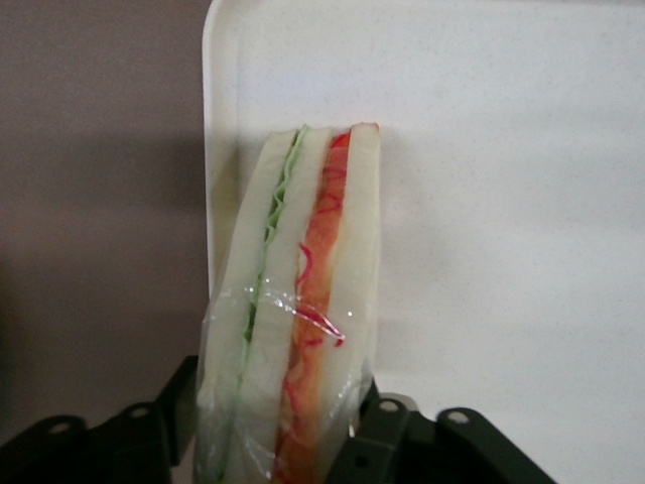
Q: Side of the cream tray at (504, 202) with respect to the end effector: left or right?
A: From what I can see, right.
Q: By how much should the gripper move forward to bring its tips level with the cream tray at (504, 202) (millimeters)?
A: Roughly 20 millimeters ahead of the tips.
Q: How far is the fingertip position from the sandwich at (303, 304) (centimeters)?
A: It measures 5.0 centimeters.
